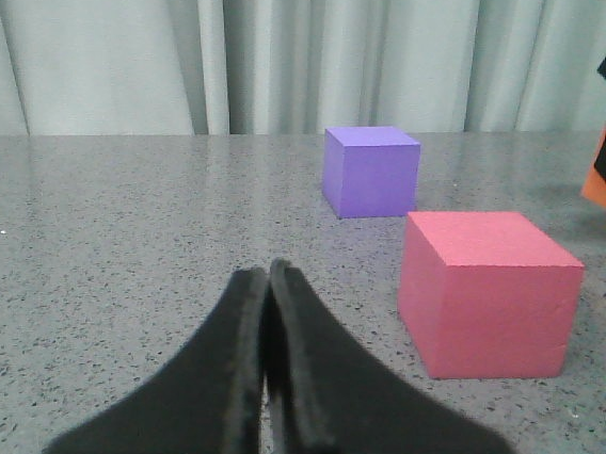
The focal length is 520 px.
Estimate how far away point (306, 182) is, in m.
0.491
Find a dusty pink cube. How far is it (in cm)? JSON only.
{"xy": [489, 293], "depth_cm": 22.6}
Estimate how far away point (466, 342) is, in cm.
23.5
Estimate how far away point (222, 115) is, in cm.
65.4
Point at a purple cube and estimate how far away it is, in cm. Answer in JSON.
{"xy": [369, 162], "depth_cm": 39.8}
